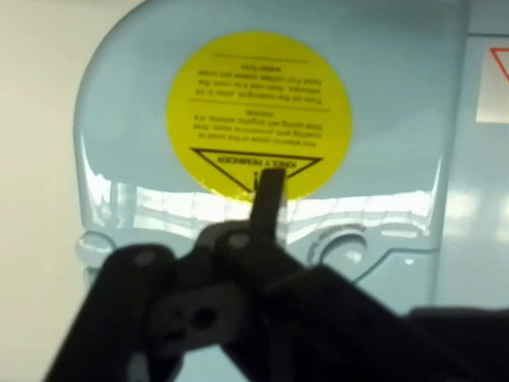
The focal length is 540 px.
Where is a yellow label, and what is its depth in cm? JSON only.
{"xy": [258, 110], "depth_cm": 19.8}
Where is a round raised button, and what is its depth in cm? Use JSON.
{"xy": [344, 251], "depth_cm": 21.5}
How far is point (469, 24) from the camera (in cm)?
18.6
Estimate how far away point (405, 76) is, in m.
0.19
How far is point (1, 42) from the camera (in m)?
0.41
